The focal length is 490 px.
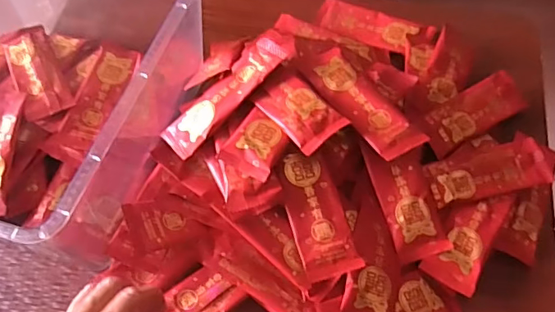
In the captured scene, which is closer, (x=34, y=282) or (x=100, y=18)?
(x=34, y=282)

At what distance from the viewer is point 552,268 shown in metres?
0.44

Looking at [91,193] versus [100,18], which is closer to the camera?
[91,193]

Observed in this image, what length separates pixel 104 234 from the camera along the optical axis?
42.9 centimetres

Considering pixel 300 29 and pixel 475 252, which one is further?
pixel 300 29

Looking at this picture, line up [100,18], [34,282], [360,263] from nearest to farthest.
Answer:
[360,263]
[34,282]
[100,18]

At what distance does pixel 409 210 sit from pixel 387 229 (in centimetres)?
2.6

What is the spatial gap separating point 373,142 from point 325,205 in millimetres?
68

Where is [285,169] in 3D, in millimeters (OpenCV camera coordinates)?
(8, 13, 432)

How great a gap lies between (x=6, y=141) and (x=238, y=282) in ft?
0.89

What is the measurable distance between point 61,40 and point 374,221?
1.325ft

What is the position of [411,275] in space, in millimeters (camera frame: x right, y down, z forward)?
(119, 106, 422)

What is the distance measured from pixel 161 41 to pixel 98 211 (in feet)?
0.54

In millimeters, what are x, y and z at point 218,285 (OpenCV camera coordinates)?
(-51, 113, 416)

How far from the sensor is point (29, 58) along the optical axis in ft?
1.75

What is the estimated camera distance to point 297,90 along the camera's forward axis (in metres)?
0.44

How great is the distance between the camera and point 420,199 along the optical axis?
0.43 meters

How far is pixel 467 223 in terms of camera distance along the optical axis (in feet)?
1.42

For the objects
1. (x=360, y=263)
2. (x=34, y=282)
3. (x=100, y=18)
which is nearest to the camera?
(x=360, y=263)

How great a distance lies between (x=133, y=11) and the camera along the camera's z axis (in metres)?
0.59

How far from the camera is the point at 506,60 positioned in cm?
56.5

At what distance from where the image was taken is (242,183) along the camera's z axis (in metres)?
0.41

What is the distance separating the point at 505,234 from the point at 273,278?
0.22 metres
